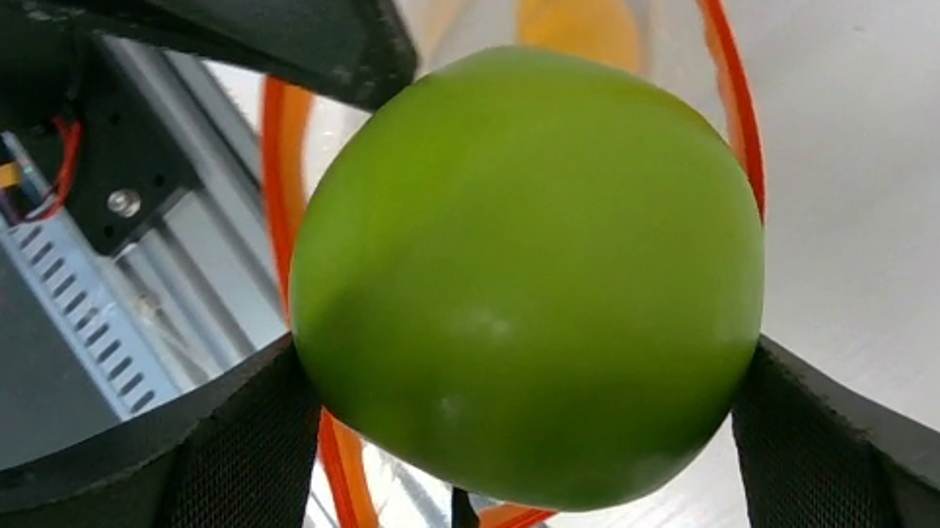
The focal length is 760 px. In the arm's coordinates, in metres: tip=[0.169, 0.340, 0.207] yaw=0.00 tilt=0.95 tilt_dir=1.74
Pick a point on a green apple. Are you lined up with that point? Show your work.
Green apple: pixel (526, 273)
Where the gripper would land if lowered straight down: (522, 379)
Gap right in the image ~ 0.011 m
Gap up in the image ~ 0.018 m
Image right, in the arm's axes = (cos(yaw), sin(yaw)) = (cos(0.00), sin(0.00)) = (1.000, 0.000)
Image up, in the arm's axes = (-sin(yaw), cos(yaw)) = (0.000, 1.000)
Move = gap right * image right + gap up * image up = 0.011 * (1.000, 0.000) + 0.018 * (0.000, 1.000) = (0.011, 0.018) m
Goal = tip + move = (0.169, 0.340) + (0.011, 0.018) = (0.180, 0.358) m
Length of the move = sqrt(0.011**2 + 0.018**2) = 0.021 m
Lined up (within 0.02 m)? 0.021 >= 0.02, so no
